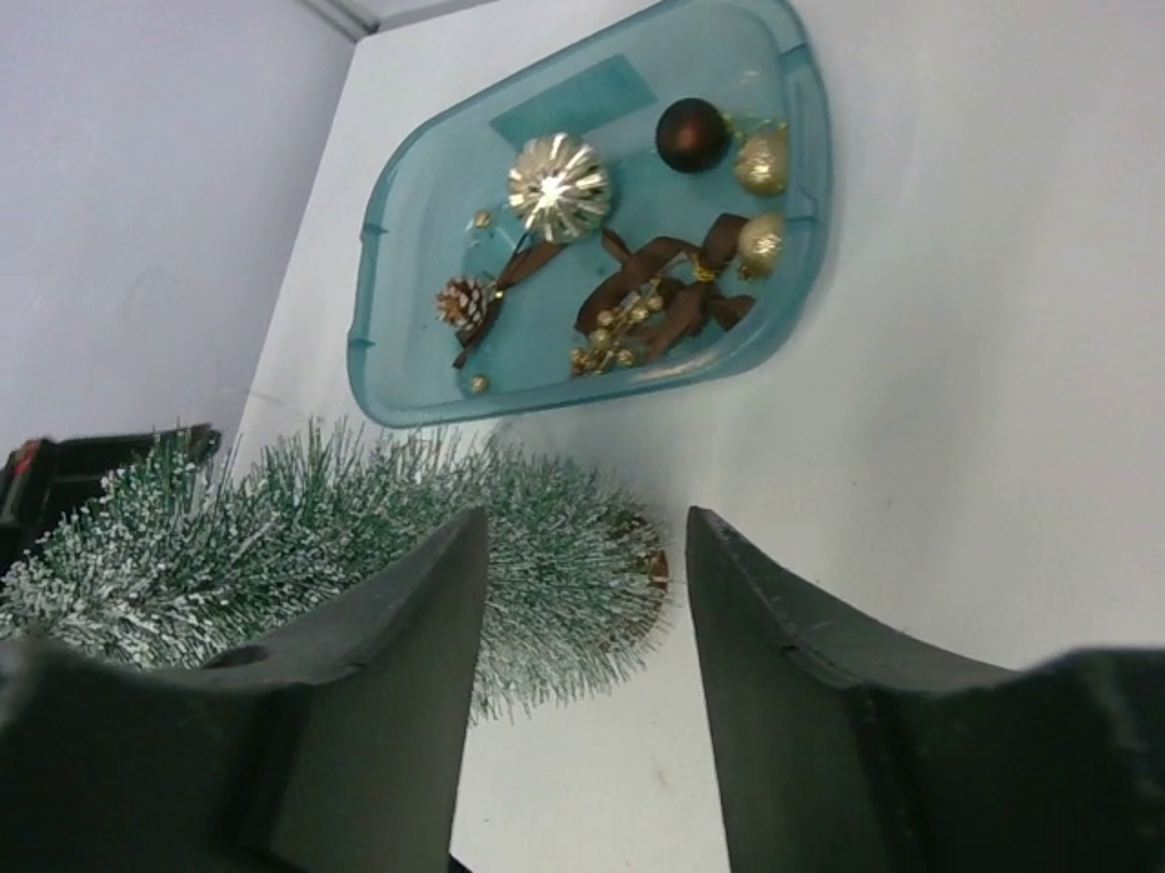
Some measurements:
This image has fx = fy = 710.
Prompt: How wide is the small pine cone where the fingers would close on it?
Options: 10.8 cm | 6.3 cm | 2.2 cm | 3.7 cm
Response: 3.7 cm

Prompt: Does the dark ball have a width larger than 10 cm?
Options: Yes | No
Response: No

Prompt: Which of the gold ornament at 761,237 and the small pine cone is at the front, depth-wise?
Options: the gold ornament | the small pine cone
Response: the gold ornament

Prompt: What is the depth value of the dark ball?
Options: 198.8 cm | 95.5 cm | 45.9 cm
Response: 45.9 cm

